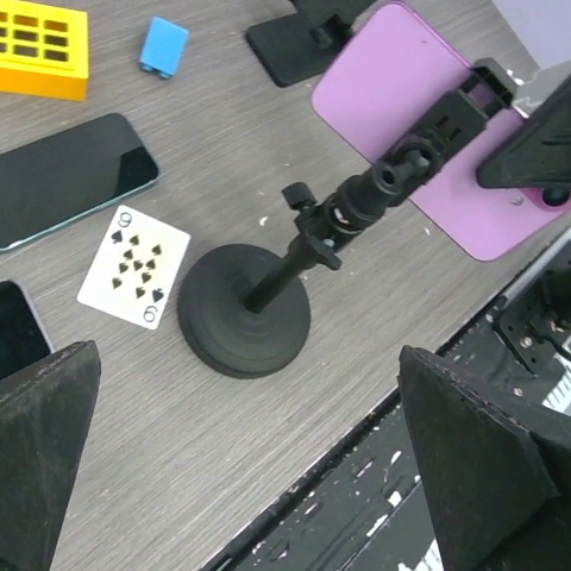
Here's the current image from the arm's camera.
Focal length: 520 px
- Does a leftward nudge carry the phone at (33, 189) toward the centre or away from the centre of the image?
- Away from the centre.
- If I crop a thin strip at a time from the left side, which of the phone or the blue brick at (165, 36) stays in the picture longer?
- The blue brick.
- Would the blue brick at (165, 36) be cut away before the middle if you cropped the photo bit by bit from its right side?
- No.
